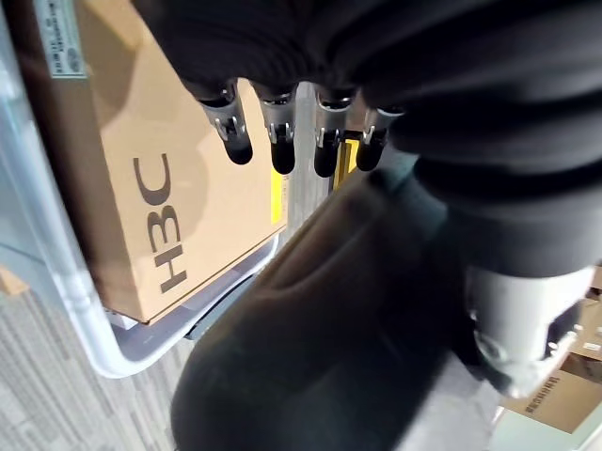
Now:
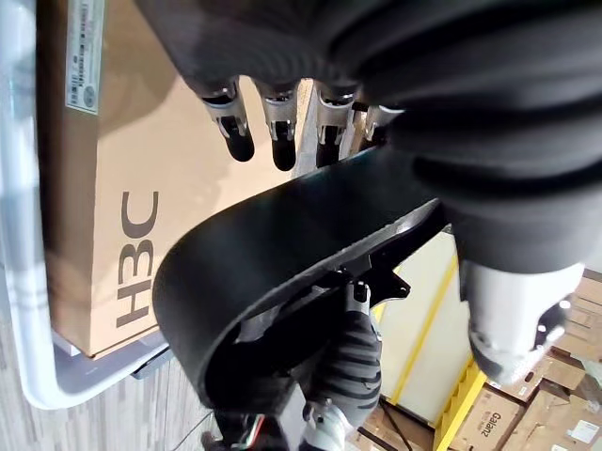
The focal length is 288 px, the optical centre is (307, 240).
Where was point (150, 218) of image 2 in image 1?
[165, 183]
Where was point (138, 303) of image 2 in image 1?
[176, 268]
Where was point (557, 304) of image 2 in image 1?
on the gripper
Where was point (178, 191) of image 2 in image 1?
[185, 150]
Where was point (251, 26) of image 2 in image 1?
on the gripper
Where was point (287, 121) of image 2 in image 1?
on the gripper
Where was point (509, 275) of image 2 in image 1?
on the gripper
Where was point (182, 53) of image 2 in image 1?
on the gripper
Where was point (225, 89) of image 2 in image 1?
on the gripper
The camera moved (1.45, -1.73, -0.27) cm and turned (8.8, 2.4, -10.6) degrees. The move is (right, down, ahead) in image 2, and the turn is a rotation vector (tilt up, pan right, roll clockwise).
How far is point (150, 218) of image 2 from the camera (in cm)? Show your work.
Match in image 1: (165, 183)
Lens distortion: small
With the camera's turn undone = (165, 183) rotated by (-8.8, -2.4, 10.6) degrees = (162, 201)
Disparity in y = 201 - 218 = -17 px
Pixels from centre = 201 - 240 = -39 px
Depth = (focal length * move down - pixels from centre * move ahead) / disparity = (288 * (-1.73) - (-39) * (-0.27)) / (-17) = (-498.24 - 10.53) / (-17) = -508.77 / (-17) = 29.9 cm
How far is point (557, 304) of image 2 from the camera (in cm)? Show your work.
Match in image 1: it moves with the camera, so can't triangulate
Depth by eye ≈ 7.7 cm
